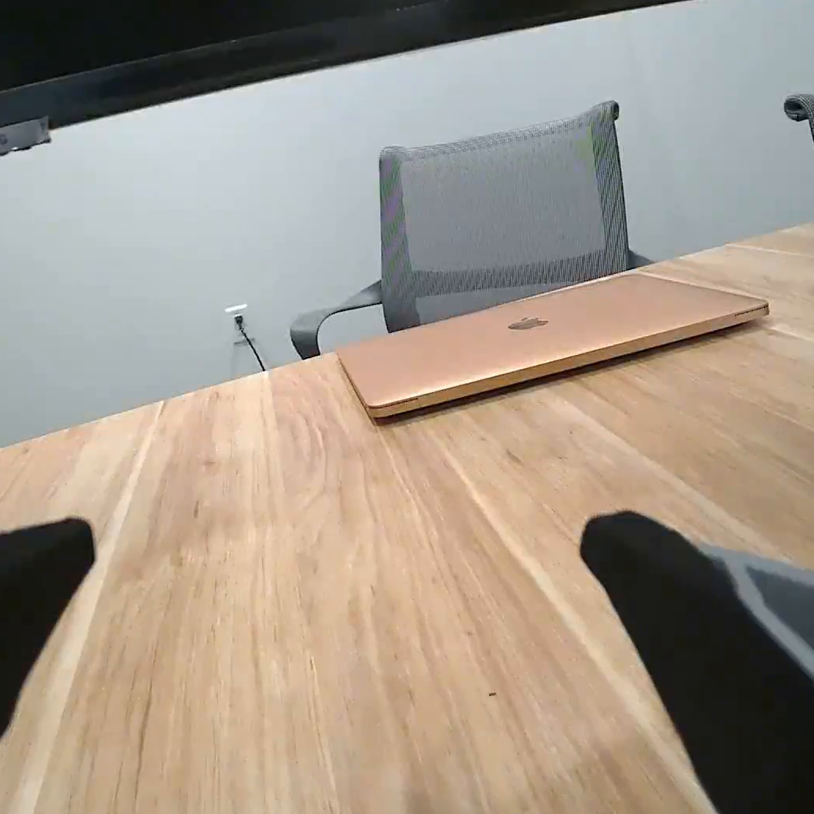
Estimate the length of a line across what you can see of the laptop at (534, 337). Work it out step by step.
True size ~ 30.5 cm
Endpoints: (353, 384), (717, 290)
Apparent size = sqrt((717 - 353)**2 + (384 - 290)**2) = 376 px
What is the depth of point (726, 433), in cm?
39.0
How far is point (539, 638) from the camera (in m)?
0.270
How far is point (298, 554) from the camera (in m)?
0.370
